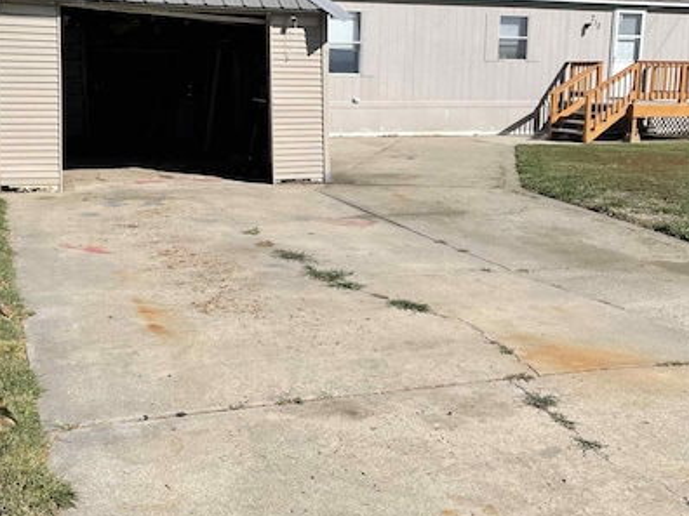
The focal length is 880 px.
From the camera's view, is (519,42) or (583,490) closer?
(583,490)

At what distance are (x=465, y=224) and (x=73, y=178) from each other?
5.69 meters

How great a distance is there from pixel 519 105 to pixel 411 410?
16.7 metres

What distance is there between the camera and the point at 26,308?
561 cm

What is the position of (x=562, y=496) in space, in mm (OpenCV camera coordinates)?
(828, 904, 3421)

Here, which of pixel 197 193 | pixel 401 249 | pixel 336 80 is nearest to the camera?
pixel 401 249

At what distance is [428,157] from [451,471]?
12.2 m

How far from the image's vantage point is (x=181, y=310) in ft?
18.9

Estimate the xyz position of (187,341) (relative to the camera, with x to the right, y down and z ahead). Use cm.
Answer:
(-92, 48, 509)

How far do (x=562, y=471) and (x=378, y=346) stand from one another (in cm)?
169

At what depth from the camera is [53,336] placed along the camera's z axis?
16.7 ft

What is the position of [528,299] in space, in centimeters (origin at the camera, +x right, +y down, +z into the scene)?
(131, 30, 637)

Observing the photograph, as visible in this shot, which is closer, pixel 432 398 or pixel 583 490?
pixel 583 490

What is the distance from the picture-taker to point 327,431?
3.91 meters

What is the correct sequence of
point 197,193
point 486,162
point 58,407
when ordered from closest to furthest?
1. point 58,407
2. point 197,193
3. point 486,162

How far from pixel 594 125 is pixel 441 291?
13.2 m

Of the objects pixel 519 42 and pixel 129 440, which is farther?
pixel 519 42

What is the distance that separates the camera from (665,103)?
19006 mm

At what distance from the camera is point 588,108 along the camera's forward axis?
18.2 metres

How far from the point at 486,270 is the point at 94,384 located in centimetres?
384

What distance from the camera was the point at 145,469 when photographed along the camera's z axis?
3.47 meters

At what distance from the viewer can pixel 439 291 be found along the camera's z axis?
21.3 ft

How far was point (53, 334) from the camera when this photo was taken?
5.12m
